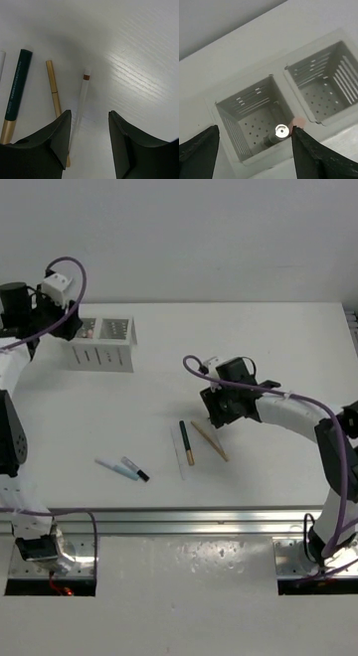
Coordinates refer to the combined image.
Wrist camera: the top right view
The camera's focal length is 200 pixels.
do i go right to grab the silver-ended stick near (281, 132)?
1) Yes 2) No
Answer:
1
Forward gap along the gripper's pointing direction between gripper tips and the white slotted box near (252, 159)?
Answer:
1.0 centimeters
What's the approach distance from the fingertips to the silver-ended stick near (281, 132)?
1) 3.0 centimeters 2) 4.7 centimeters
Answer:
1
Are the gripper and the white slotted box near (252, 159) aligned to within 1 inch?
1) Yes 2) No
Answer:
2
